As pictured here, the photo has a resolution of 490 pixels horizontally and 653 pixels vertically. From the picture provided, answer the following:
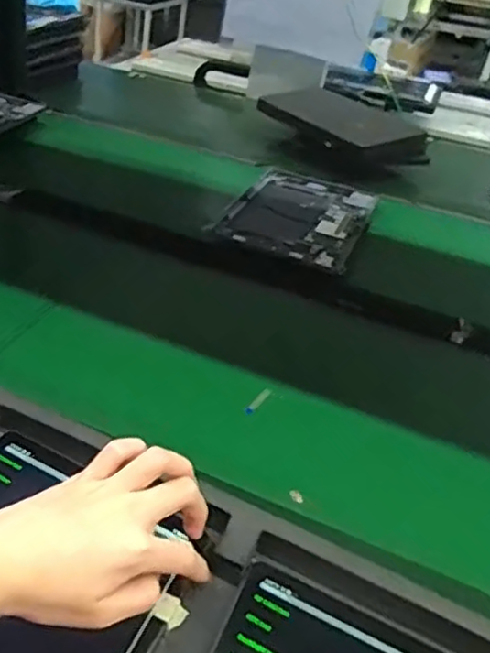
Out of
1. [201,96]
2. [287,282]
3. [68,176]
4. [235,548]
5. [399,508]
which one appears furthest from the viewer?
[201,96]

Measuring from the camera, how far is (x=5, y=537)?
31.9 centimetres

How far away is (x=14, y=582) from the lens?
0.31m

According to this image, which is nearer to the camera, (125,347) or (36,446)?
(36,446)

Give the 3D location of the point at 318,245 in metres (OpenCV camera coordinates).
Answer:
(0.086, -0.099, 0.794)

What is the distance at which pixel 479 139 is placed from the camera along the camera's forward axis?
1.39 meters

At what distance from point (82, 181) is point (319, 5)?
57.6cm

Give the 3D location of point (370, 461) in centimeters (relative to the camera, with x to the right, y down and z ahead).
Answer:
(10.5, 11.5, 58.0)

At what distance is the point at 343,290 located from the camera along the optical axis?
733 mm

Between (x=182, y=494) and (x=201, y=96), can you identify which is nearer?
(x=182, y=494)

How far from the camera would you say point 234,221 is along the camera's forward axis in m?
0.83

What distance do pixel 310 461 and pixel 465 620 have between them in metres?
0.20

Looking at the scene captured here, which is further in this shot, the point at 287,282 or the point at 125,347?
the point at 287,282

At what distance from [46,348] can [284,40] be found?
925 millimetres

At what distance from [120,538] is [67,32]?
110.5 centimetres

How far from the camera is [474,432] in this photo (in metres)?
0.74

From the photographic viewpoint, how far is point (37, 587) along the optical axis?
31.4 centimetres

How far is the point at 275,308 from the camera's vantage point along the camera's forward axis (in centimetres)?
73.5

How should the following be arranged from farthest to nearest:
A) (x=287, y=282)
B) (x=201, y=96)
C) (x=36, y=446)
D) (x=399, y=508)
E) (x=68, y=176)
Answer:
(x=201, y=96) > (x=68, y=176) > (x=287, y=282) > (x=399, y=508) > (x=36, y=446)

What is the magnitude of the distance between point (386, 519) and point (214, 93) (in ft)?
3.57

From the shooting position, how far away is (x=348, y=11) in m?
1.17

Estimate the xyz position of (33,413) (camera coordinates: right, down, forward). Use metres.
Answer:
(-0.157, 0.065, 0.466)

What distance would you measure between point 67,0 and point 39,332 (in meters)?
1.13
